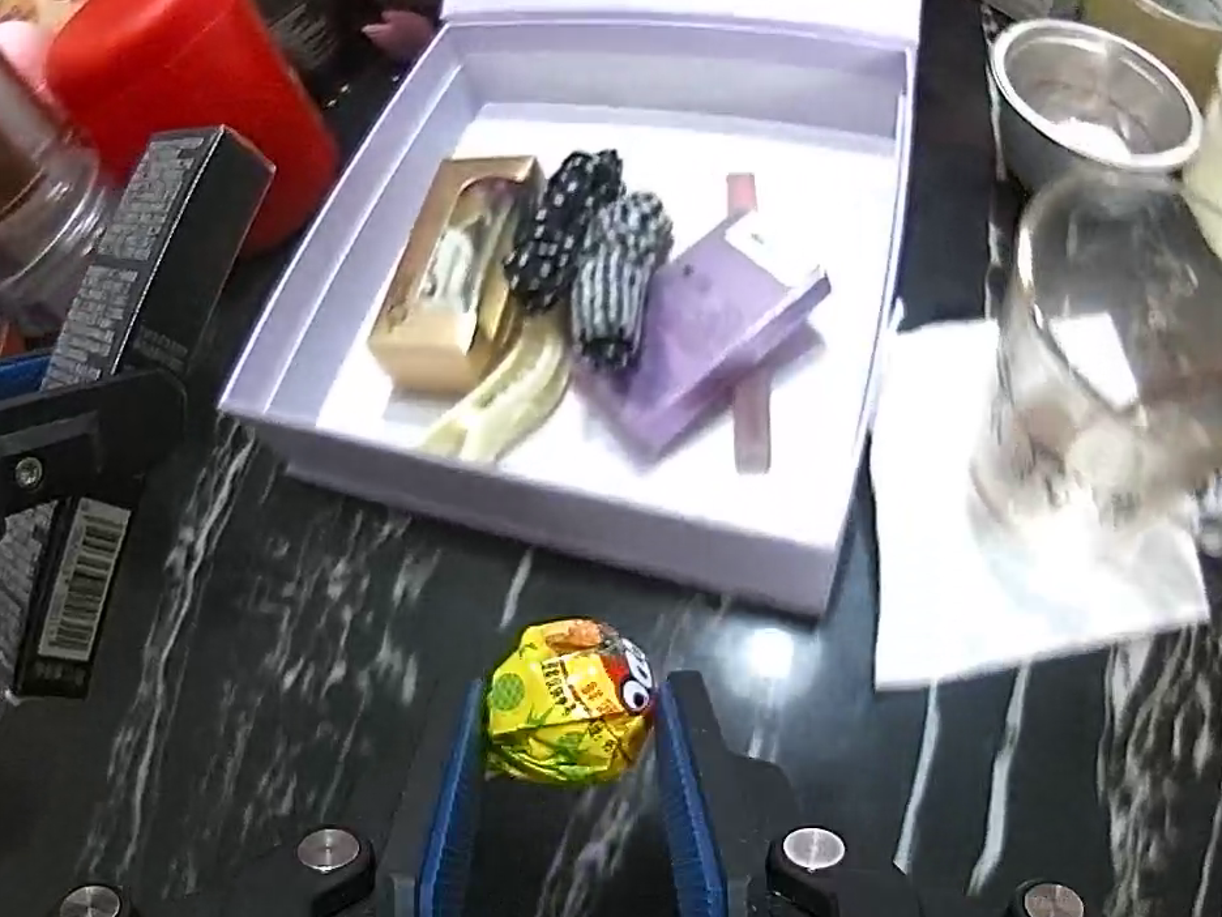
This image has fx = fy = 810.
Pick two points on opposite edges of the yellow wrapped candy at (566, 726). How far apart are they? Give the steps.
True span ≈ 2.6 cm
Edge pixels: (563, 786), (572, 618)
Span in pixels = √((572 - 563)² + (786 - 618)²) = 168 px
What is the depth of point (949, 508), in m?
0.253
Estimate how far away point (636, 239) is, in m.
0.282
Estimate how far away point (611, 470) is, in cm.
28.9
